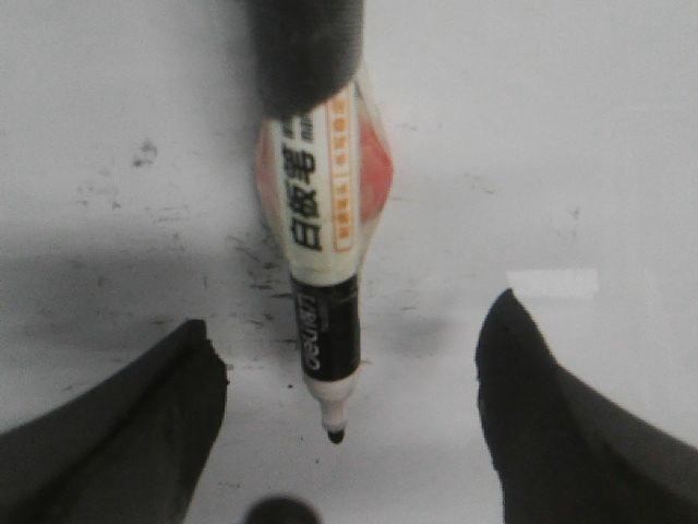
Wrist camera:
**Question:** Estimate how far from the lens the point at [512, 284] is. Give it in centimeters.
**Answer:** 14.2 cm

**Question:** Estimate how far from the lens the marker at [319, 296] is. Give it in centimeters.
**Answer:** 10.9 cm

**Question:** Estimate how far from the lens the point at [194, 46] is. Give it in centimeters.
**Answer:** 10.8 cm

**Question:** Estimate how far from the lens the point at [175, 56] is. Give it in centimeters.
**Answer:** 10.9 cm

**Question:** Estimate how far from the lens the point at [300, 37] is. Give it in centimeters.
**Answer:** 8.1 cm

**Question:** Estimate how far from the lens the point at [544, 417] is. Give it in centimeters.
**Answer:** 8.7 cm

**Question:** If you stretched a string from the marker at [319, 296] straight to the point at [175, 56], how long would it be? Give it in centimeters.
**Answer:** 5.7 cm

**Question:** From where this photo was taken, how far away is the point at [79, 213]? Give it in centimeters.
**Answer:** 12.9 cm

